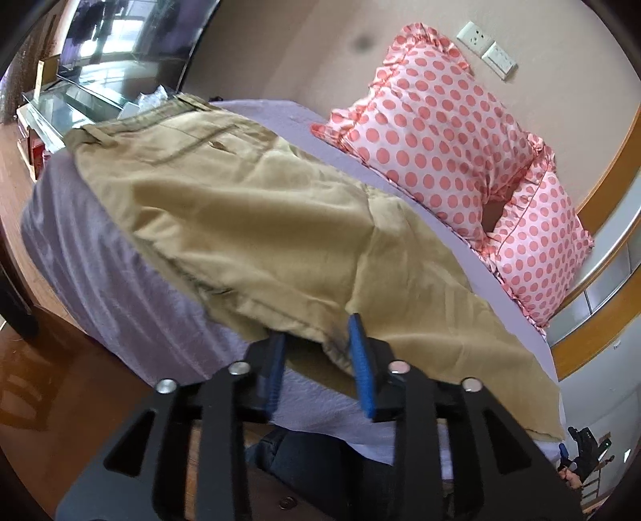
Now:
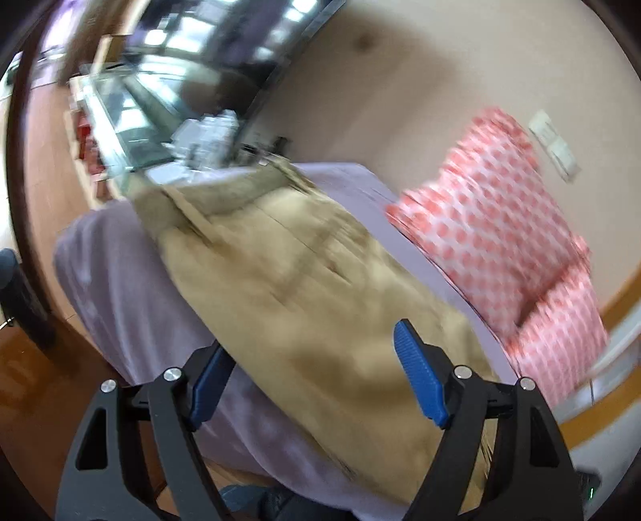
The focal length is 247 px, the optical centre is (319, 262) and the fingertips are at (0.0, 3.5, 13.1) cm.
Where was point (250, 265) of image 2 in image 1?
[134, 151]
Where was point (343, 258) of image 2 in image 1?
[230, 144]
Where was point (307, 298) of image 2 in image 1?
[183, 162]
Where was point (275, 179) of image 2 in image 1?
[176, 107]
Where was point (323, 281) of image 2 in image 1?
[204, 153]
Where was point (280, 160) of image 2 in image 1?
[185, 95]
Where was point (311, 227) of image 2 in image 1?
[204, 127]
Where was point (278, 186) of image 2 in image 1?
[182, 111]
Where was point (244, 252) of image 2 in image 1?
[132, 146]
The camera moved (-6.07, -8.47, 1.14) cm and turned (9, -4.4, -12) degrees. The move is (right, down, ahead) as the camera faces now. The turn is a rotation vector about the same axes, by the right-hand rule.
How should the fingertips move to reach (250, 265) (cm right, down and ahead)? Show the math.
Match in image 1: (134, 151)
Lens distortion: too large to triangulate
Estimated depth ≈ 13.9 cm
Right of the camera = (x - centre x) · depth / focal length = (250 - 319) · 13.9 / 247 = -3.9 cm
Down from the camera = (y - centre y) · depth / focal length = (265 - 262) · 13.9 / 247 = 0.2 cm
From the fingertips = (right, down, depth) - fingertips = (-3.9, 0.2, 13.9) - (0.0, 3.5, 13.1) = (-3.9, -3.3, 0.8) cm
Is that point where the fingertips would close? no
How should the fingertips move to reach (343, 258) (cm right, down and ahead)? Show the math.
Match in image 1: (230, 144)
Lens distortion: too large to triangulate
Estimated depth ≈ 20.1 cm
Right of the camera = (x - centre x) · depth / focal length = (343 - 319) · 20.1 / 247 = 2.0 cm
Down from the camera = (y - centre y) · depth / focal length = (258 - 262) · 20.1 / 247 = -0.3 cm
From the fingertips = (right, down, depth) - fingertips = (2.0, -0.3, 20.1) - (0.0, 3.5, 13.1) = (2.0, -3.8, 7.0) cm
Is that point where the fingertips would close? no
